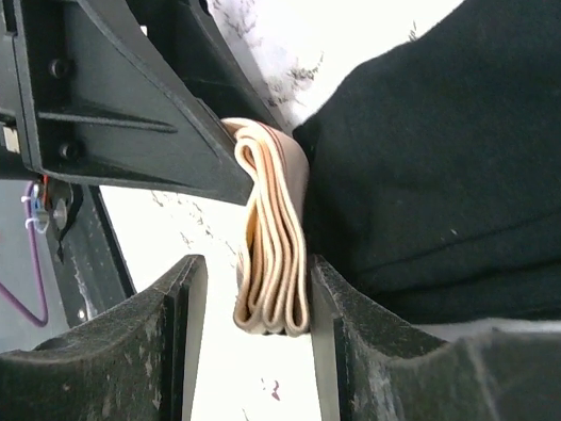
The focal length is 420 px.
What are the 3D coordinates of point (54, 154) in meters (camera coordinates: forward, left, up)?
(0.150, 0.082, 0.021)

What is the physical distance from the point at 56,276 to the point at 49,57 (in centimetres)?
35.5

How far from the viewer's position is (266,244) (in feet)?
0.43

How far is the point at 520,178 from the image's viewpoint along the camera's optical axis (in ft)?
0.35

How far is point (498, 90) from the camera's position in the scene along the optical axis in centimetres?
10.9

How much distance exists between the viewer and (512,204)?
0.11m

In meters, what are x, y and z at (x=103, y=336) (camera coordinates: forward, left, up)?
(0.076, 0.033, -0.023)

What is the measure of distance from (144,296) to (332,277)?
0.164 ft

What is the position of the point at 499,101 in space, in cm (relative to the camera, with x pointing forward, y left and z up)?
(10.9, -5.7, 2.8)

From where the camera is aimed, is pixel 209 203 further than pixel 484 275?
Yes

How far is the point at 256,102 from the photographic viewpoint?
0.18 m

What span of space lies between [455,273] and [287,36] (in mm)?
127

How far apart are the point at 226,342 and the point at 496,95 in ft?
0.57

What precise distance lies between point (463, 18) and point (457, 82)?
17 millimetres

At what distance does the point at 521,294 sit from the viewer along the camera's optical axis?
0.11 metres

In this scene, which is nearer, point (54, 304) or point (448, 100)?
point (448, 100)

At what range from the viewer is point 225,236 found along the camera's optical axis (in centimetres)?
22.4

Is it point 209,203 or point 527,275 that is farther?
point 209,203

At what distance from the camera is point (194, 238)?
0.24 m

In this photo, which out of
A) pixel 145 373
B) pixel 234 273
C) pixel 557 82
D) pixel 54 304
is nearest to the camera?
pixel 145 373

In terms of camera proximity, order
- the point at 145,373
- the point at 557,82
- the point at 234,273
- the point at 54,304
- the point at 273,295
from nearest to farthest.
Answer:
the point at 145,373
the point at 557,82
the point at 273,295
the point at 234,273
the point at 54,304

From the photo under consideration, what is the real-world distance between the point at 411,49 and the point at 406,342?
0.296 ft

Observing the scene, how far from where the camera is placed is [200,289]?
135mm
